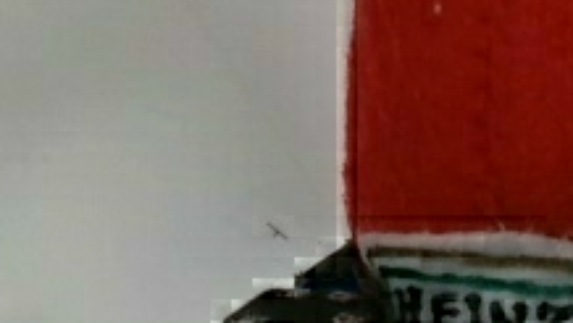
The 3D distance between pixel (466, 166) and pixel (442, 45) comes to 22 mm.
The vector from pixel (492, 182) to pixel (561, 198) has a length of 12 mm.
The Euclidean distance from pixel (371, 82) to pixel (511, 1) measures 29 mm.
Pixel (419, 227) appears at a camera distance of 141 mm.
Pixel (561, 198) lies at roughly 138 mm from the camera.
